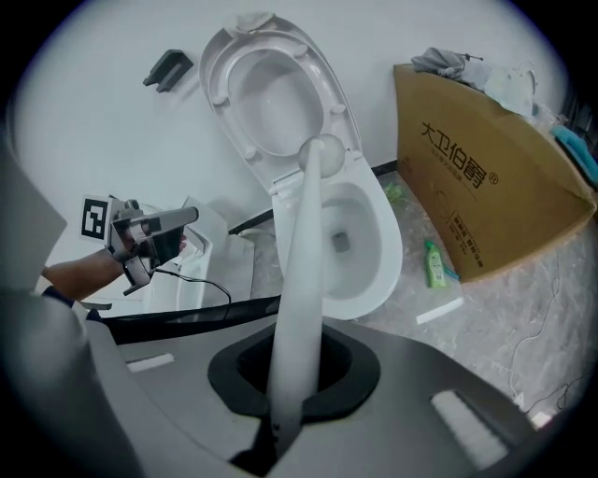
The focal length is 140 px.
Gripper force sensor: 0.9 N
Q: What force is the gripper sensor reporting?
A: The gripper sensor is reporting a force of 0.9 N.
Q: What depth does the camera see the spot at (304, 253) at, in cm?
A: Its depth is about 9.4 cm.
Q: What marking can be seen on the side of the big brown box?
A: It has dark Chinese characters printed on it, with a small registered trademark symbol beside them.
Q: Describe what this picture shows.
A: A fisheye view looks down on an open white toilet, with a long white rod with a rounded end in front of it, a large cardboard box and a green bottle to the right, and a person's arm and a handheld device with a square black-and-white marker on the left.
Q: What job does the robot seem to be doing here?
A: Cleaning a toilet
